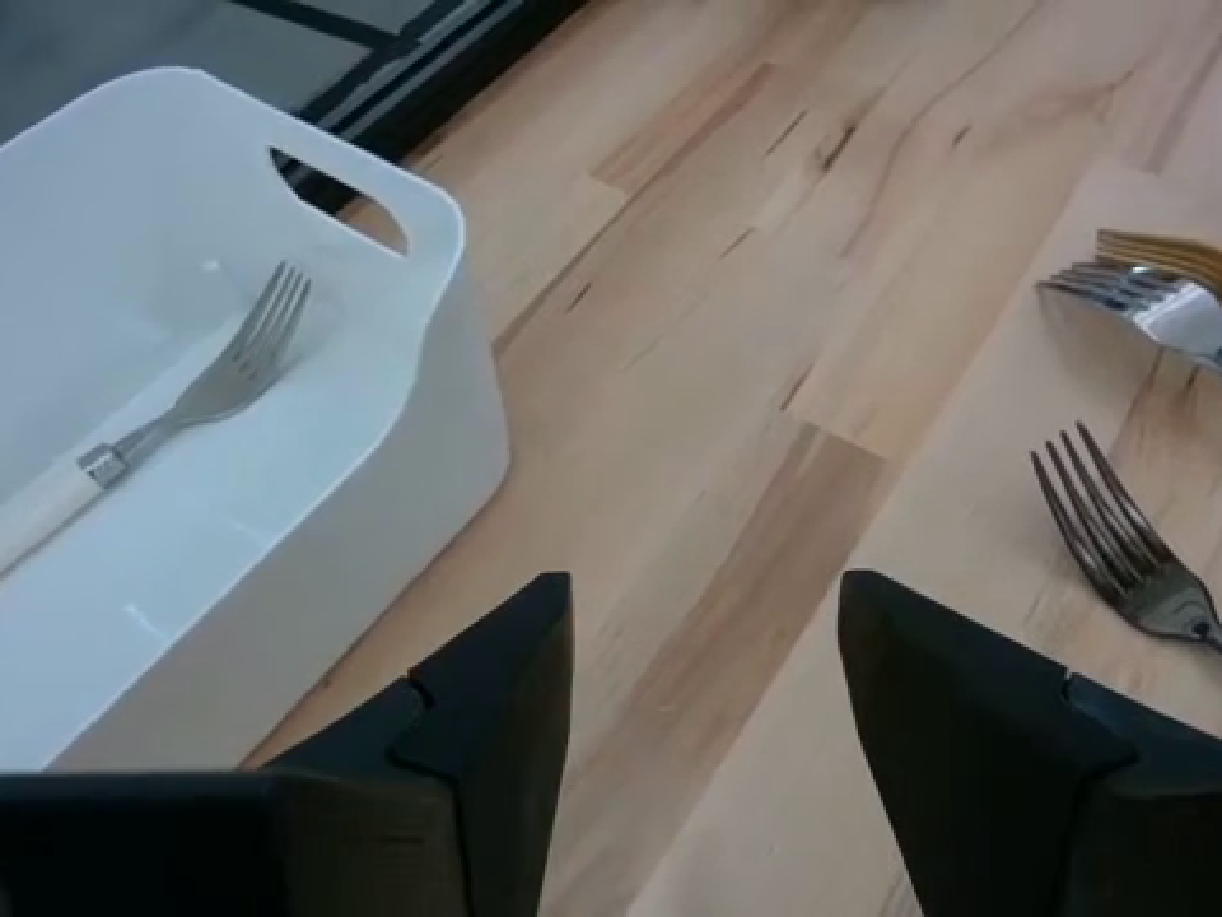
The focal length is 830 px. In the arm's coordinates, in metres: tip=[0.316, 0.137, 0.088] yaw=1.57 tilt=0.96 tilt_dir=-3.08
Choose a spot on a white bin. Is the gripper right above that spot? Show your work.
White bin: pixel (421, 436)
Going straight down, the gripper lands at: (718, 788)
Offset right in the picture ≈ -0.063 m
Offset up in the picture ≈ 0.066 m
Picture right, in the arm's axes = (cos(yaw), sin(yaw)) = (cos(1.57), sin(1.57)) = (0.001, 1.000)
Picture up, in the arm's axes = (-sin(yaw), cos(yaw)) = (-1.000, 0.001)
Move = offset right * picture right + offset up * picture up = -0.063 * (0.001, 1.000) + 0.066 * (-1.000, 0.001) = (-0.066, -0.063) m
Target = tip + move = (0.316, 0.137) + (-0.066, -0.063) = (0.250, 0.074) m
Distance to move = sqrt((-0.066)^2 + (-0.063)^2) = 0.091 m
Lined up (within 0.02 m)? 0.091 >= 0.02, so no
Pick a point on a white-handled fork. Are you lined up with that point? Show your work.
White-handled fork: pixel (113, 459)
Going straight down, the gripper lands at: (718, 788)
Offset right in the picture ≈ -0.174 m
Offset up in the picture ≈ 0.095 m
Picture right, in the arm's axes = (cos(yaw), sin(yaw)) = (cos(1.57), sin(1.57)) = (0.001, 1.000)
Picture up, in the arm's axes = (-sin(yaw), cos(yaw)) = (-1.000, 0.001)
Move = offset right * picture right + offset up * picture up = -0.174 * (0.001, 1.000) + 0.095 * (-1.000, 0.001) = (-0.095, -0.174) m
Target = tip + move = (0.316, 0.137) + (-0.095, -0.174) = (0.221, -0.037) m
Distance to move = sqrt((-0.095)^2 + (-0.174)^2) = 0.198 m
Lined up (within 0.02 m)? 0.198 >= 0.02, so no
